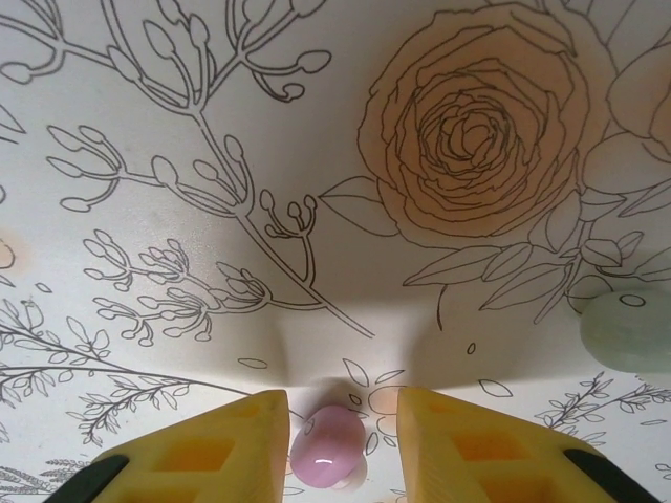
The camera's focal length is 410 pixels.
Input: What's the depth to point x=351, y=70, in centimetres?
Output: 6.3 centimetres.
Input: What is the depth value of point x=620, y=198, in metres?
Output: 0.072 metres.
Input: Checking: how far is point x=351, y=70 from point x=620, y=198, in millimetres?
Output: 52 millimetres.
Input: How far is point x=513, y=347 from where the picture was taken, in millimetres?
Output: 91 millimetres.
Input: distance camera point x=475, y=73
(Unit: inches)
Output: 2.5 inches.
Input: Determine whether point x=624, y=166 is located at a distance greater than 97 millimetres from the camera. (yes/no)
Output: No.
